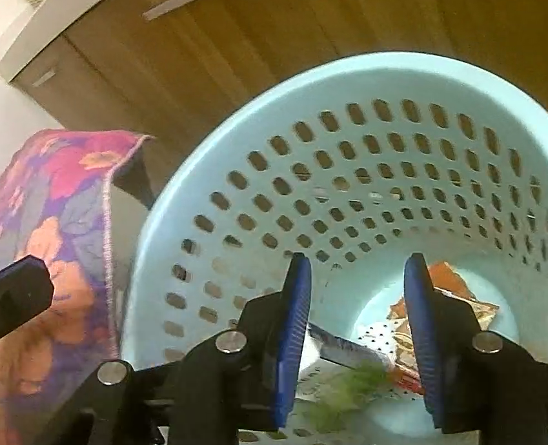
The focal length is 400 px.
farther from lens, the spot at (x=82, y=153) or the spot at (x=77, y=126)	The spot at (x=77, y=126).
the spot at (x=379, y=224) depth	358 mm.
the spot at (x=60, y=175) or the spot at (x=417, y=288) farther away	The spot at (x=60, y=175).
